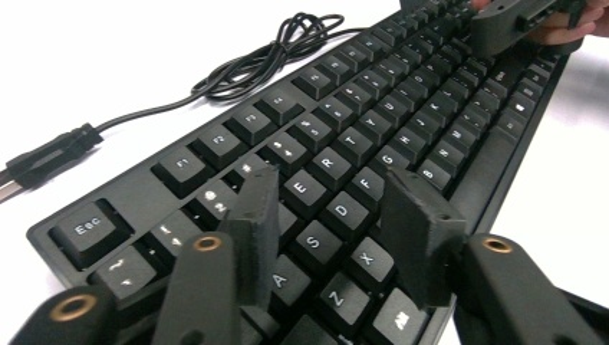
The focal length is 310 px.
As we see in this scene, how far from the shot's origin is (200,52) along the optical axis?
0.20 metres

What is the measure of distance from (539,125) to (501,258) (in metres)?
0.21

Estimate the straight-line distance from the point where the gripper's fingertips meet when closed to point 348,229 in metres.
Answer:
0.02

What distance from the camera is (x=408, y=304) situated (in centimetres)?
11.1

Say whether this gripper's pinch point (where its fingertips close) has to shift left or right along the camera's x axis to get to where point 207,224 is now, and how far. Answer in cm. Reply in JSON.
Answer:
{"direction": "left", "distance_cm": 4.6}

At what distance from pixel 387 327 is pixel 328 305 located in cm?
2.1

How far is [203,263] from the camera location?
0.06m

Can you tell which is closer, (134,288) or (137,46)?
(134,288)

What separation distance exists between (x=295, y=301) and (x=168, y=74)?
5.91 inches

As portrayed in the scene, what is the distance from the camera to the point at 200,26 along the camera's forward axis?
218mm

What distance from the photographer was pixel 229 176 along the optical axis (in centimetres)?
12.8

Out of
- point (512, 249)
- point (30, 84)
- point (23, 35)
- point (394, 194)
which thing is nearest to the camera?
point (512, 249)

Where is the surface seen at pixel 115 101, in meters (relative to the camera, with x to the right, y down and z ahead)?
(-0.100, -0.038, 0.164)

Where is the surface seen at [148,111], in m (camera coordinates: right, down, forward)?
(-0.076, -0.030, 0.152)

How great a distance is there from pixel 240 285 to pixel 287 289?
39 millimetres

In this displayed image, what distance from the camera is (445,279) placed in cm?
7.2

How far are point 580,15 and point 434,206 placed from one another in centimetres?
20.3

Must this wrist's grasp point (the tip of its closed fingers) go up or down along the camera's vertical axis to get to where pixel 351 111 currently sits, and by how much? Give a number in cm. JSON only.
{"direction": "up", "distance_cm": 3.9}

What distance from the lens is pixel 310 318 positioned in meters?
0.10

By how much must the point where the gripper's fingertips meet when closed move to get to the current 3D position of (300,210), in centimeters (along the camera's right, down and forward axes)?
(-1.1, 0.8, 1.3)

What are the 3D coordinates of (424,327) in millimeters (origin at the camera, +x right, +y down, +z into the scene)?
(43, 55, 110)

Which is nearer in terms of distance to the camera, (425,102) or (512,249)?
(512,249)

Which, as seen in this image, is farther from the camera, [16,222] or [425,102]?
[425,102]

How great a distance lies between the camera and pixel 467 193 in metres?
0.15

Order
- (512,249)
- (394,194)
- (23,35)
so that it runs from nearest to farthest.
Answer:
(512,249), (394,194), (23,35)

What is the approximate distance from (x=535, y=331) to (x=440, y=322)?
0.08 meters

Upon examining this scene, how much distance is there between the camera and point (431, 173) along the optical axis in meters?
0.15
